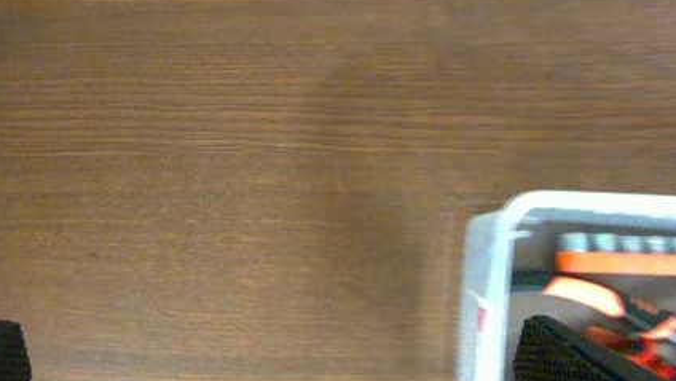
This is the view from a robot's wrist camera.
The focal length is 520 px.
Q: Camera-to-point at (281,195) range?
A: Close to 330 millimeters.
Q: How far does the point at (412,279) lie from the point of view of this shot?
A: Looks like 328 millimeters.
Q: What's the as-the-crow-flies distance from the point at (314,313) to the point at (39,281)?
A: approx 184 millimeters
Q: Give the 3D distance separating the point at (313,123) and the point at (357,244).
A: Approximately 81 millimeters.
Q: Say the depth of the point at (157,222).
A: Close to 328 millimeters.
